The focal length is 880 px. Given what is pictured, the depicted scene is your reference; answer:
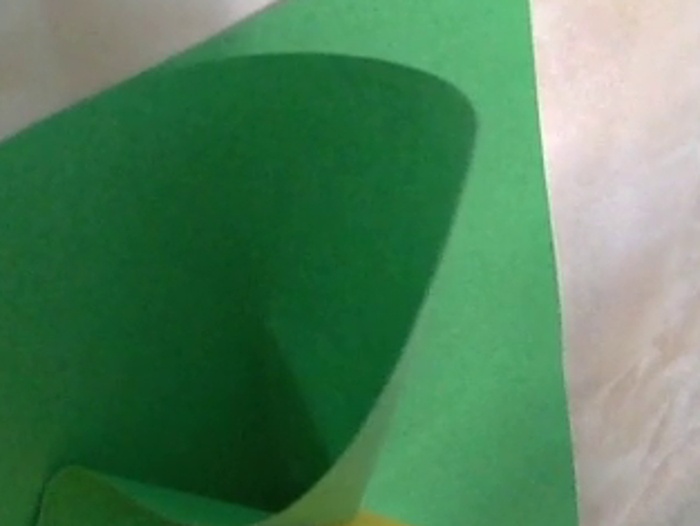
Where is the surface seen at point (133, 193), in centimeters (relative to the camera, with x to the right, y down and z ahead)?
(-1.8, -0.6, 7.2)

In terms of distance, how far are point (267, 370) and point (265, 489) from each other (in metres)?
0.015

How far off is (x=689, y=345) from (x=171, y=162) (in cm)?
11.6

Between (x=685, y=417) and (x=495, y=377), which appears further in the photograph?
(x=685, y=417)

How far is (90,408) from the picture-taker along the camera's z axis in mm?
80

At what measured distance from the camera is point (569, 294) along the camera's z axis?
0.406 feet

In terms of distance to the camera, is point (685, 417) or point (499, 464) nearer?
point (499, 464)

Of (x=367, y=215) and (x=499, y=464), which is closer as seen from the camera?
(x=367, y=215)

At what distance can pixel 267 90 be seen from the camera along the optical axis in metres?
0.076

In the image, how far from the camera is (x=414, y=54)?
87 mm

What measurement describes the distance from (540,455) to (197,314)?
69mm

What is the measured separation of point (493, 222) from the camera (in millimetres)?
108

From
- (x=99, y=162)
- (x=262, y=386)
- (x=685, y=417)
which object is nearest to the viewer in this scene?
(x=99, y=162)

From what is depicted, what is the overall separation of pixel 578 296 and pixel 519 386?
15mm

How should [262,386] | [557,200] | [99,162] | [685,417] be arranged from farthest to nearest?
[685,417] > [557,200] > [262,386] > [99,162]

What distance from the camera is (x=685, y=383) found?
0.164 meters

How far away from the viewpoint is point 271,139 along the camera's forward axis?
8.0 centimetres

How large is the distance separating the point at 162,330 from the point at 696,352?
114 millimetres

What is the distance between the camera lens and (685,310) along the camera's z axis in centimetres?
15.3

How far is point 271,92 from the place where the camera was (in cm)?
7.6

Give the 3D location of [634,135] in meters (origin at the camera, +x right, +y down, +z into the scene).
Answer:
(0.038, -0.017, 0.121)

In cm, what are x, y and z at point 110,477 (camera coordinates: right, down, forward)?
(-2.3, 2.0, 8.3)
